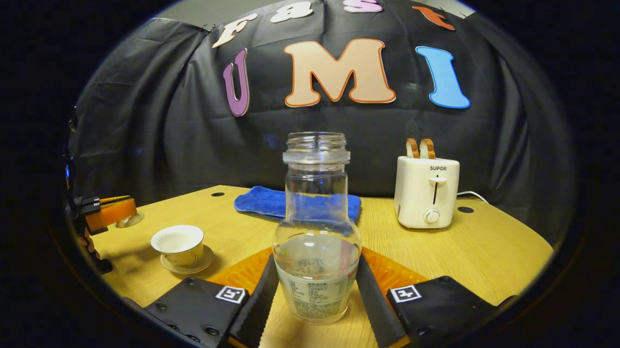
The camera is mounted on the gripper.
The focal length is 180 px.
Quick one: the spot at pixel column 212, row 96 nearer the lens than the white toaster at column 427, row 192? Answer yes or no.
no

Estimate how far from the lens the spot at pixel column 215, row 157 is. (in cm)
76 cm

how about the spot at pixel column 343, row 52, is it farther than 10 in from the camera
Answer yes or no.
yes

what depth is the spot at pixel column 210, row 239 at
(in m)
0.28 m

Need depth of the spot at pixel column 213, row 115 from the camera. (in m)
0.72 m

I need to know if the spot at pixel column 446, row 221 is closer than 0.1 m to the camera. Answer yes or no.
no

